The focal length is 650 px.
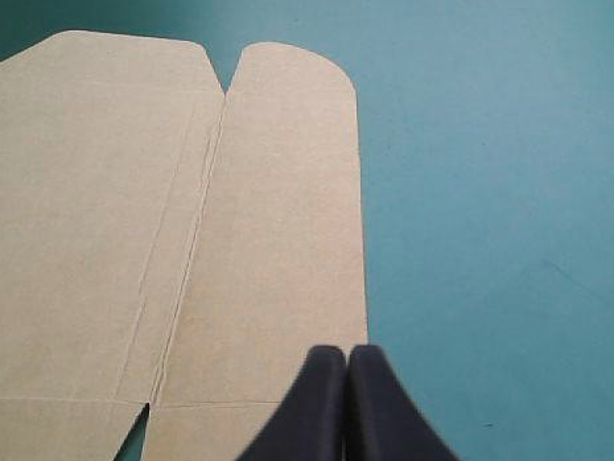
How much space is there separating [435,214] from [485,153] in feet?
0.247

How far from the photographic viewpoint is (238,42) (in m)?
0.578

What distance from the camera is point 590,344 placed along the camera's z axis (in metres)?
0.320

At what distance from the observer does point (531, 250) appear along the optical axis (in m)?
0.370

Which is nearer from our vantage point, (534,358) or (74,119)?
(534,358)

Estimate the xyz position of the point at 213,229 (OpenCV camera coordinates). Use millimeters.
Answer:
(-56, -1, 393)

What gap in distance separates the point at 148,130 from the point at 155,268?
0.142 meters

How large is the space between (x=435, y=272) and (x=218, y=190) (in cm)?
14.9

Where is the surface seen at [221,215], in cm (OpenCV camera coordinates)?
(-5.2, -0.9, 40.2)

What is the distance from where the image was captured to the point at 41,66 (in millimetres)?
543

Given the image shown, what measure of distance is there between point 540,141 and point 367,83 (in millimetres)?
145

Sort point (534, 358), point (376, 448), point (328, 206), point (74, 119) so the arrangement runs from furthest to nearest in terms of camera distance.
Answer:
point (74, 119) → point (328, 206) → point (534, 358) → point (376, 448)

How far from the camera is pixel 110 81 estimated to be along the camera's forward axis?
0.526m

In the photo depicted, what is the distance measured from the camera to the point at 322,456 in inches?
3.25

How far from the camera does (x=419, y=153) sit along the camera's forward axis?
445 millimetres

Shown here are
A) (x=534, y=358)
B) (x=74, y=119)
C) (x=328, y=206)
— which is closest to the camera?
(x=534, y=358)

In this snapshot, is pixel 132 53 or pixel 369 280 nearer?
pixel 369 280

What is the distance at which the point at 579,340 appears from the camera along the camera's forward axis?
1.059 feet

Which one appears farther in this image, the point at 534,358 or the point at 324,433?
the point at 534,358

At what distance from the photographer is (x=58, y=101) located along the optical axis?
1.653 ft

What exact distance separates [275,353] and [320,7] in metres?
0.410

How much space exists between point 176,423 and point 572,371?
7.34 inches

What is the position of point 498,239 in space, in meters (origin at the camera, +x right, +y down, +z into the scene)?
(0.112, 0.005, 0.378)
